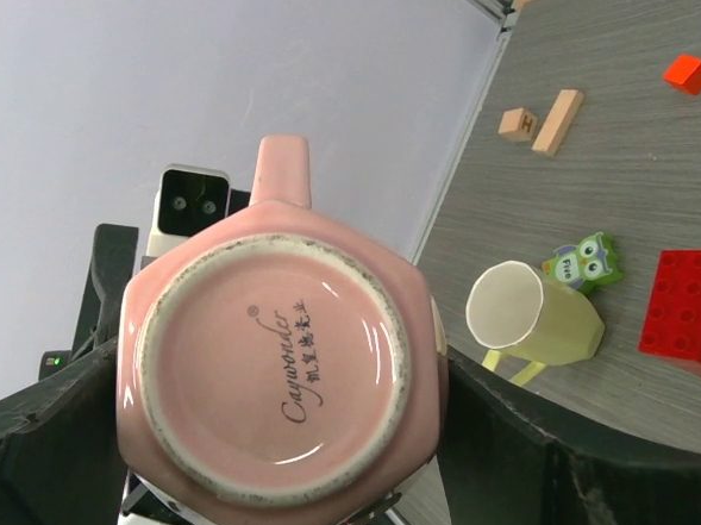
Someone facing the camera is told to glance toward the pale yellow cup. With 12 o'clock straight ahead, should they glance nearer 9 o'clock or 3 o'clock? Answer in JSON. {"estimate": "9 o'clock"}
To blur out the pale yellow cup for privacy, which half of the image can stay sharp, left or right? Answer in JSON. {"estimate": "left"}
